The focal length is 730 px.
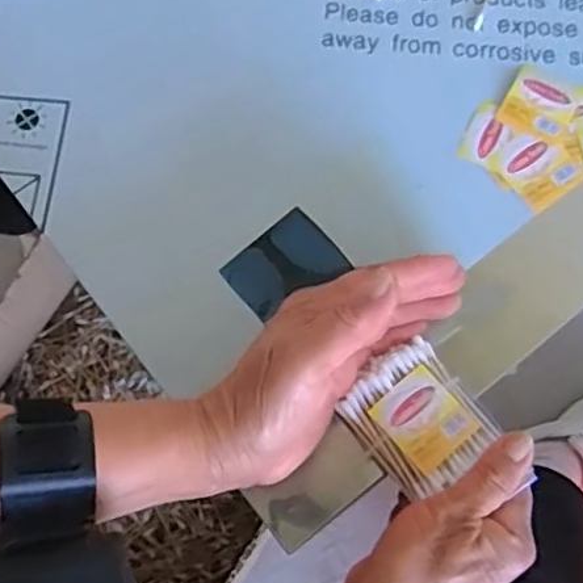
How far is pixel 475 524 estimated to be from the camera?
1.077ft

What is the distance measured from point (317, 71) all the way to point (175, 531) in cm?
50.3

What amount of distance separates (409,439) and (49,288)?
56.1 cm

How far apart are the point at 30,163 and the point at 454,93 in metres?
0.25

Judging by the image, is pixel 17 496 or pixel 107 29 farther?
pixel 107 29

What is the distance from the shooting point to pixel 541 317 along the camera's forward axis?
1.307 ft

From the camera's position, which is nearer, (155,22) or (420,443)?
(420,443)

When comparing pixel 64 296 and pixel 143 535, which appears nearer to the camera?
pixel 143 535

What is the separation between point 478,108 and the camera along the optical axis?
1.417 ft

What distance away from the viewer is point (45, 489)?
0.932 ft

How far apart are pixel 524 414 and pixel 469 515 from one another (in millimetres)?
540

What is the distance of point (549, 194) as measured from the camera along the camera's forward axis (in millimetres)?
417

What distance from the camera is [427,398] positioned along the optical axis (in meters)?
0.37

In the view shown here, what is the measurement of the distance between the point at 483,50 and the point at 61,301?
0.57 m

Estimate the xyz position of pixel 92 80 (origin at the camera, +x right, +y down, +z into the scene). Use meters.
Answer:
(-0.121, -0.128, 0.456)

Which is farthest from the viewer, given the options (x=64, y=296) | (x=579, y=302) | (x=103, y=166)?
(x=64, y=296)

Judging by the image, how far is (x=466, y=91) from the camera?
17.20 inches

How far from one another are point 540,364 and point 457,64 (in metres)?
0.49

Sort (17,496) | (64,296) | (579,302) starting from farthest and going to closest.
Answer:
(64,296) → (579,302) → (17,496)

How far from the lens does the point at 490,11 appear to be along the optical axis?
450 mm

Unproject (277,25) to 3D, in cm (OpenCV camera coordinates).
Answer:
(-0.8, -16.2, 45.5)

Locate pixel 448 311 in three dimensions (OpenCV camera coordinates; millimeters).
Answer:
(83, 11, 384)

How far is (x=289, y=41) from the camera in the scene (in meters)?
0.45
